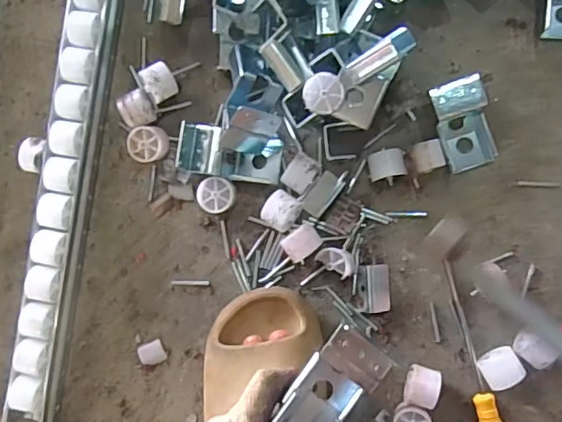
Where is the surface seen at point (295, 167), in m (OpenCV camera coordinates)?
(0.013, -0.040, 0.498)

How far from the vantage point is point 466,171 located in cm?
51.2

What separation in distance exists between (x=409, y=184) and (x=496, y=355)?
17.6 centimetres

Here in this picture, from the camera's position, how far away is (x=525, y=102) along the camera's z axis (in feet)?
1.674

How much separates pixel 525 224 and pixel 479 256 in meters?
0.053

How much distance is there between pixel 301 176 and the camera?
19.63 inches

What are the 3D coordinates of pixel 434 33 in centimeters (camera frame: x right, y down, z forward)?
(14.9, -17.2, 52.2)

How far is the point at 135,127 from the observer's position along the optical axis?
52.4cm

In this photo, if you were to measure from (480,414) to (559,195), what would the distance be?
214 mm

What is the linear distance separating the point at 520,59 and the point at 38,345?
0.547 m

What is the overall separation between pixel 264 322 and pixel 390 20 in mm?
312

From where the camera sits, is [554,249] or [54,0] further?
[54,0]

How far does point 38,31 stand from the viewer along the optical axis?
1.853 feet

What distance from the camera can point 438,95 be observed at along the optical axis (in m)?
0.478

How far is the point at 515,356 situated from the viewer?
48.0cm

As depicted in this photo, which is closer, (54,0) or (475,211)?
(475,211)

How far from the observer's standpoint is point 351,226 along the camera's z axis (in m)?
0.515

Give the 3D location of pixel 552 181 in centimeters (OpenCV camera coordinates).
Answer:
(25.3, -2.7, 50.2)

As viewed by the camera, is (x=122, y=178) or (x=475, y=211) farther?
(x=122, y=178)

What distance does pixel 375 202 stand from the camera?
1.704ft

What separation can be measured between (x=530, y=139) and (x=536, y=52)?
0.084 metres
